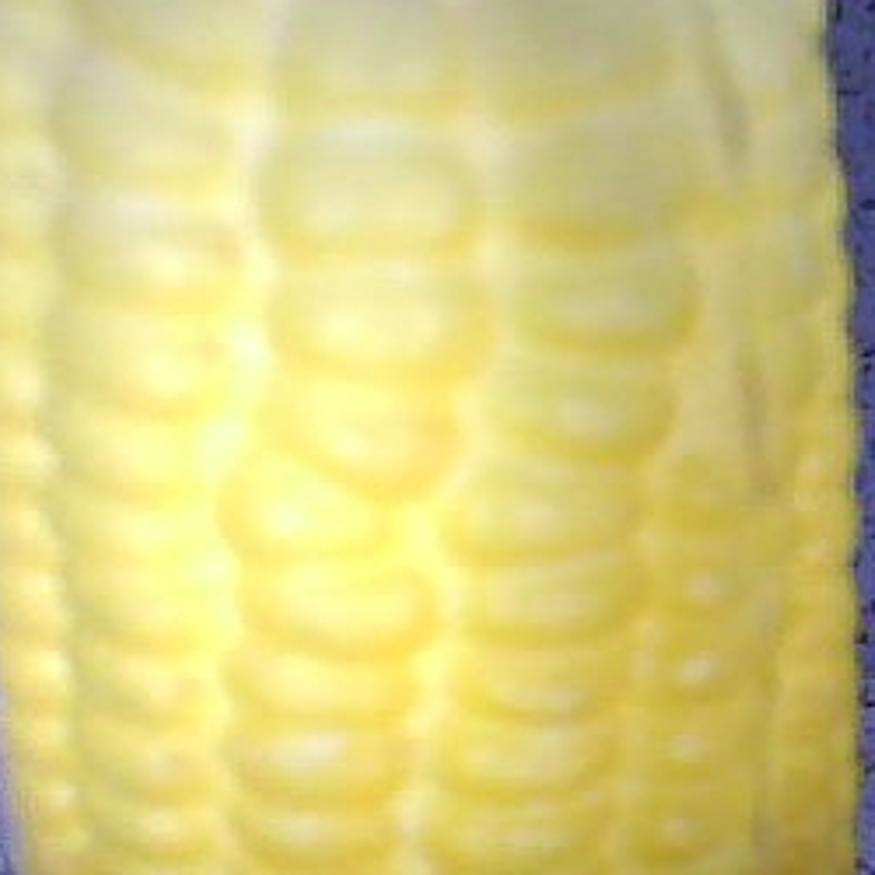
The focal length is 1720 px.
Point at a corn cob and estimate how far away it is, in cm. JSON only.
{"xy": [404, 288], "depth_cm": 6.8}
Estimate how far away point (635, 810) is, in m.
0.08
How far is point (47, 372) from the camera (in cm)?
7.1
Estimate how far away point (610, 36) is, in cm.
6.7
